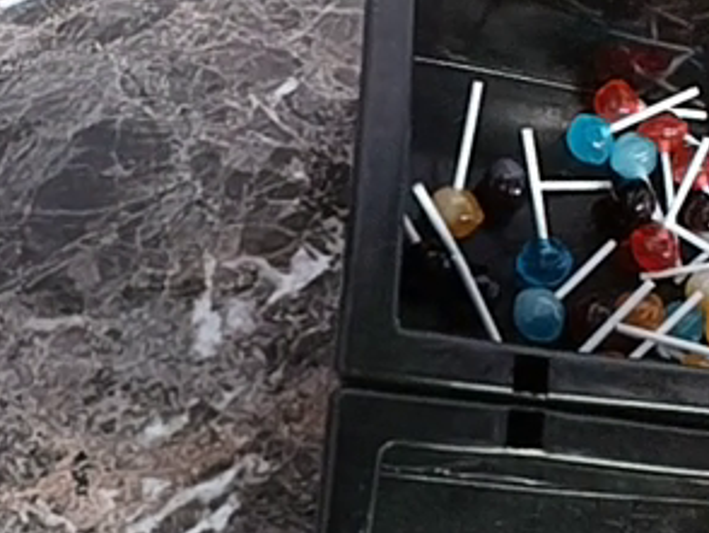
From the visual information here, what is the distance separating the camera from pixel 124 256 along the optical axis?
0.728 ft

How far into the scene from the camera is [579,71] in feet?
0.80

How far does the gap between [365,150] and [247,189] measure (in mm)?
85

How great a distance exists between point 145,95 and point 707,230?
171 mm

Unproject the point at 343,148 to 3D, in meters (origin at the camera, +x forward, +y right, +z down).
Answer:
(0.239, -0.003, -0.034)

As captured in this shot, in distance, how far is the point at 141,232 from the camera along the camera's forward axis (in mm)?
224

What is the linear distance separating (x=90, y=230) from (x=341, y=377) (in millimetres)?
111

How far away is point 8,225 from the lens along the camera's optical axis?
22.0cm

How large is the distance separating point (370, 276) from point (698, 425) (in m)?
0.07

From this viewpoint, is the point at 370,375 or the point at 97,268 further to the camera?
the point at 97,268

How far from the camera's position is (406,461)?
0.507 feet

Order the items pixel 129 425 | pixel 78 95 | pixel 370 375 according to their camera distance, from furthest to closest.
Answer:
1. pixel 78 95
2. pixel 129 425
3. pixel 370 375

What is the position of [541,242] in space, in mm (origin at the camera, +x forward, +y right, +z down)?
(225, 51, -7)

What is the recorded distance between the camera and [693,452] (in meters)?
0.15

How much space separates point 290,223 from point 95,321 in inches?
2.38

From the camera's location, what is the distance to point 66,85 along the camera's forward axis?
233 millimetres

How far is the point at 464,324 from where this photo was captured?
227mm

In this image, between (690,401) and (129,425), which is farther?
(129,425)

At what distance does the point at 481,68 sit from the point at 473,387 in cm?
13.3

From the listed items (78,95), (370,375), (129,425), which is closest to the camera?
(370,375)

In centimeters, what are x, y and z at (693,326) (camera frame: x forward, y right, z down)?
(22.1, 9.6, 1.5)

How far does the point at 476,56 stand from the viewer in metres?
0.24

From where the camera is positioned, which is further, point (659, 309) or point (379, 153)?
point (659, 309)
